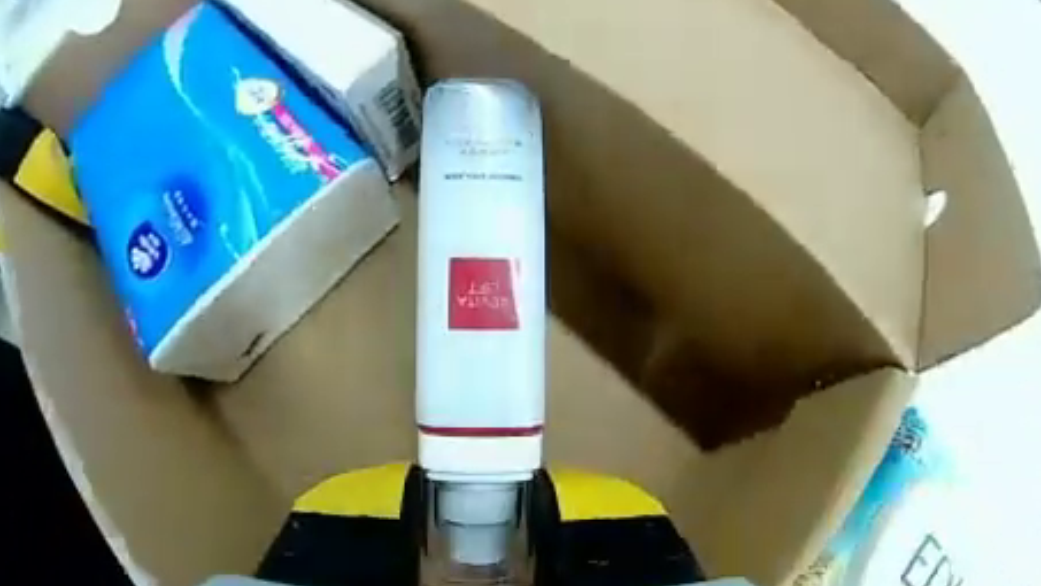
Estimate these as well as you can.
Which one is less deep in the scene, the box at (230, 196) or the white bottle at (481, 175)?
The white bottle.
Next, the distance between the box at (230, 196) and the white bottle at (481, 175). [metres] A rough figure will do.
Looks like 0.08 metres.
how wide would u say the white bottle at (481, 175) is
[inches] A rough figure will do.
Around 1 inch, I'd say.
